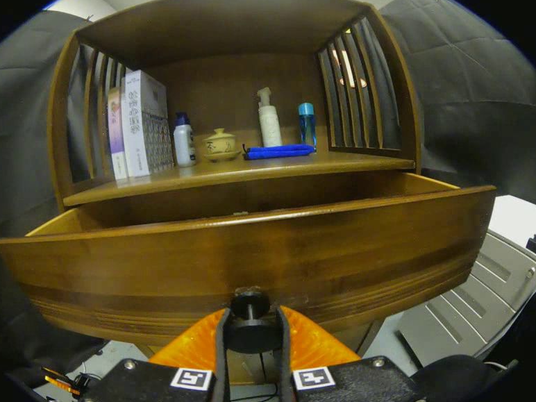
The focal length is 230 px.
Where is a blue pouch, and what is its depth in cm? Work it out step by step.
Location: (280, 151)
Edges: (243, 154), (315, 148)
Size in pixels = √((315 − 243)² + (154 − 148)²) = 72 px
True size ≈ 14.2 cm
Depth = focal length × true size ÷ size in pixels = 230 × 14.2 ÷ 72 = 45.4 cm
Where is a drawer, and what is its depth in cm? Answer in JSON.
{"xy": [247, 264], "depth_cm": 13.7}
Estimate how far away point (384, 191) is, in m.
0.33
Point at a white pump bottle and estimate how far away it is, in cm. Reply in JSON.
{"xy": [268, 118], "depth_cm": 47.0}
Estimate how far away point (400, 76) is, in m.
0.21
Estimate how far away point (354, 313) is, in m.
0.16
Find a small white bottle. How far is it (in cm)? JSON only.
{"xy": [183, 141], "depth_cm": 43.5}
